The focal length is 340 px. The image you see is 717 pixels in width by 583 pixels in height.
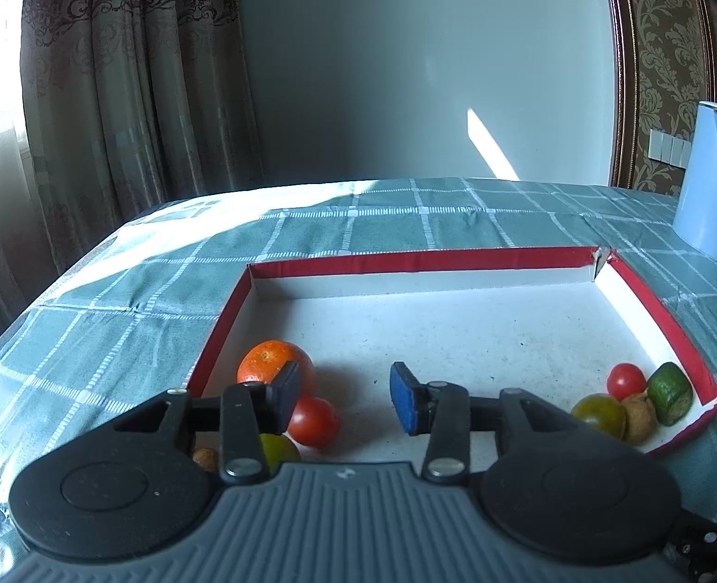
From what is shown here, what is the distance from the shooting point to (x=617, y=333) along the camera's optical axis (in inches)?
8.36

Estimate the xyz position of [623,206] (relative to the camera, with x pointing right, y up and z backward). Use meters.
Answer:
(0.457, 0.141, -0.447)

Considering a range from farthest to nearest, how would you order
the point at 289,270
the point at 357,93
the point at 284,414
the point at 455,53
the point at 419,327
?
the point at 357,93 > the point at 455,53 > the point at 289,270 > the point at 419,327 > the point at 284,414

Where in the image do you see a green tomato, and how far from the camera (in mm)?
(279,450), 132 mm

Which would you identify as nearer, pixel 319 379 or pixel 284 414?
pixel 284 414

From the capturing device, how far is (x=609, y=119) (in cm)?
70.5

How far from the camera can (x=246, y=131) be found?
1.116m

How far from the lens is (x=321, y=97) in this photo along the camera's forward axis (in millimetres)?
1018

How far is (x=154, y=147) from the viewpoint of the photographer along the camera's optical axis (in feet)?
2.512

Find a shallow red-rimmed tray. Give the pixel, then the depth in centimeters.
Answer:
(448, 260), 26.5 centimeters

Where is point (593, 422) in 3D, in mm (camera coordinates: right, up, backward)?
(116, -65, -132)

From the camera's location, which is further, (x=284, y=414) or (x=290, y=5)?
(x=290, y=5)

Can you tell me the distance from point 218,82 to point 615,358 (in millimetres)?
1217

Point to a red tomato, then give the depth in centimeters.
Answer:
(316, 422), 15.4 centimeters

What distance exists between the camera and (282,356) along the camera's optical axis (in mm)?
177

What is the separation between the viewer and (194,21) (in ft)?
2.457

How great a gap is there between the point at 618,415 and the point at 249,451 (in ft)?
0.552

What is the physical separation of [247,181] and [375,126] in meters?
0.509

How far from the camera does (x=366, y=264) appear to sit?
0.267 m

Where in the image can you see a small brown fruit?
(205, 459)

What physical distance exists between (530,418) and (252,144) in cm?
128.5
